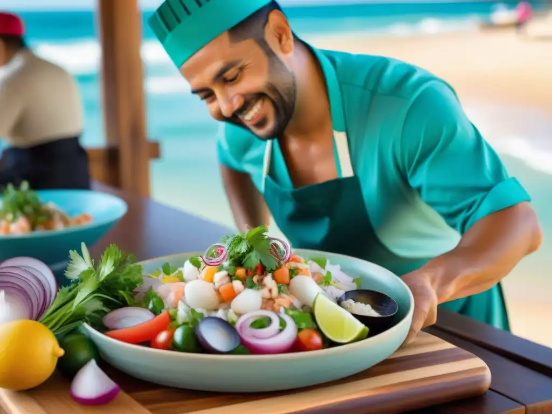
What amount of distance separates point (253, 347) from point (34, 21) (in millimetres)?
15303

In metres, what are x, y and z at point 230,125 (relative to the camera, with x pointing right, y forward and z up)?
(-0.13, 1.81, 0.23)

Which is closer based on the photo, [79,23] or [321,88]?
[321,88]

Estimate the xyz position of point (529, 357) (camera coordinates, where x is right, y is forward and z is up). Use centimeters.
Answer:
(39, 101, -23)

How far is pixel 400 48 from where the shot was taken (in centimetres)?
1377

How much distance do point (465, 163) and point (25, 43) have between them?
217 cm

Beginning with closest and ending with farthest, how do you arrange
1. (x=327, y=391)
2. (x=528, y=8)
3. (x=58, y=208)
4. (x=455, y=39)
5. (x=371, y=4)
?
(x=327, y=391) → (x=58, y=208) → (x=528, y=8) → (x=455, y=39) → (x=371, y=4)

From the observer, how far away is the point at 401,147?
53.8 inches

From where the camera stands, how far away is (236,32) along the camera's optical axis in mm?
1355

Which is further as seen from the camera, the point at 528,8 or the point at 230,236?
the point at 528,8

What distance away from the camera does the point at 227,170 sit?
6.38 feet

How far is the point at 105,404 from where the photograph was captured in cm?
76

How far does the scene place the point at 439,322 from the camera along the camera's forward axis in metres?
1.16

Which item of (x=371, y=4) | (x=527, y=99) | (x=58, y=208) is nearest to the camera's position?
(x=58, y=208)

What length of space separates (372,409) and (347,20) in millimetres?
15737

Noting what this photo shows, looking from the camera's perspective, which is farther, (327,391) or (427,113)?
(427,113)

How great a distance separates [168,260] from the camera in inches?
45.9

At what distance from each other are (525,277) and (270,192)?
5872 mm

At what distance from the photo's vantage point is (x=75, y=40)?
1456 cm

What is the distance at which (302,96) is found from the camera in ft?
4.93

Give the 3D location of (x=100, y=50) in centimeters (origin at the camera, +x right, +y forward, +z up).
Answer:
(-94, 347, 84)

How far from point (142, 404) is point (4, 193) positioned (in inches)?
42.5

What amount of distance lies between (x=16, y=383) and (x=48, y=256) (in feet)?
2.40
